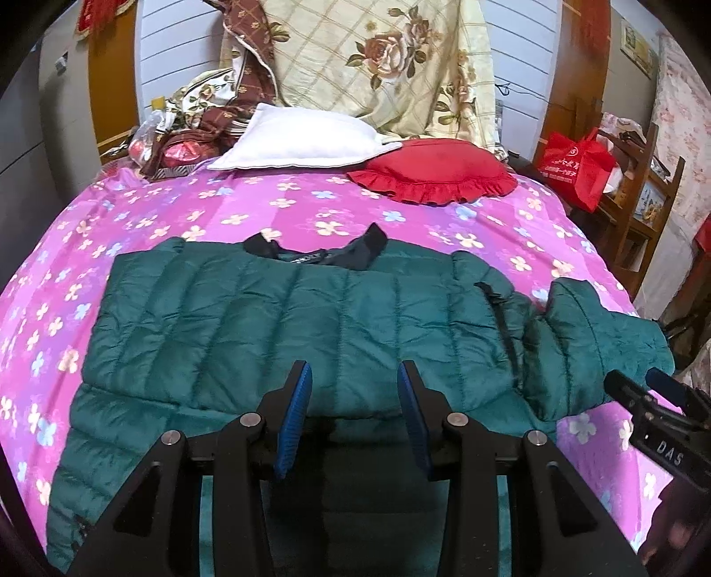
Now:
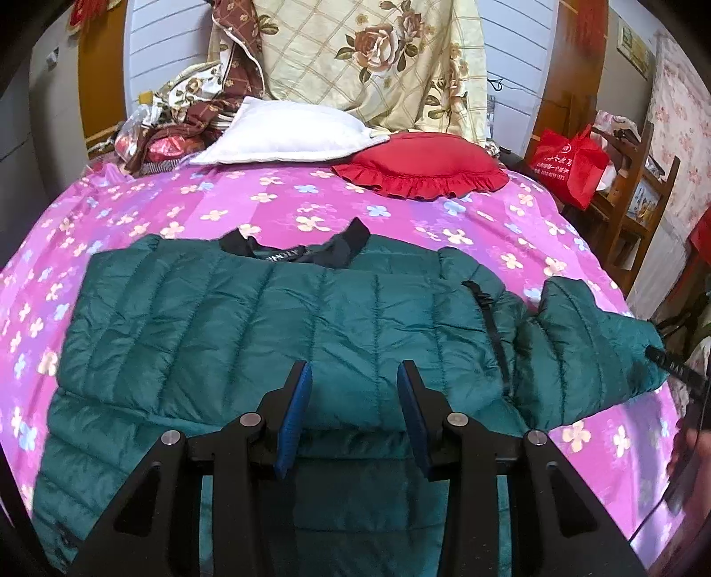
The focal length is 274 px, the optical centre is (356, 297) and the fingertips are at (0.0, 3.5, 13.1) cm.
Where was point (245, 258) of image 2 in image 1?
[272, 260]
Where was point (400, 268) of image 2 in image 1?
[417, 270]
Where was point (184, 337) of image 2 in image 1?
[217, 333]
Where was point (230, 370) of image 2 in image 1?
[264, 363]
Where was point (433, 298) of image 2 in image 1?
[448, 298]
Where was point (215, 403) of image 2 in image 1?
[250, 394]
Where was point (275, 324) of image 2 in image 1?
[305, 321]
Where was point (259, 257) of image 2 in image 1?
[284, 260]
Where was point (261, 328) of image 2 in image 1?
[293, 325]
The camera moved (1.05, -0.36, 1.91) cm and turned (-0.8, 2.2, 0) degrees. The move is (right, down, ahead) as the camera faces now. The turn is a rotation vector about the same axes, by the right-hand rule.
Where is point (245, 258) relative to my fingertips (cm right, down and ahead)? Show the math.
Same point in image 1: (272, 260)
Lens distortion: too large to triangulate
Depth by eye ≈ 23.8 cm
Right of the camera ≈ -10.2 cm
Down from the camera ≈ -3.7 cm
From the fingertips = (right, down, depth) − fingertips = (-10.2, -3.7, 23.8) − (0.0, 3.5, 13.1) = (-10.2, -7.2, 10.7) cm
Would the fingertips close on that exact spot? no
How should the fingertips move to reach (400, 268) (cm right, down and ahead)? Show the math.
Same point in image 1: (417, 270)
Lens distortion: small
Corrected for the turn = (417, 270) rotated by (0.8, -2.2, 0) degrees = (406, 266)
Disparity in x = 406 − 400 = 6 px, too small to triangulate
Depth by eye ≈ 27.7 cm
Right of the camera ≈ 4.6 cm
Down from the camera ≈ -3.0 cm
From the fingertips = (right, down, depth) − fingertips = (4.6, -3.0, 27.7) − (0.0, 3.5, 13.1) = (4.6, -6.5, 14.6) cm
Would the fingertips close on that exact spot? no
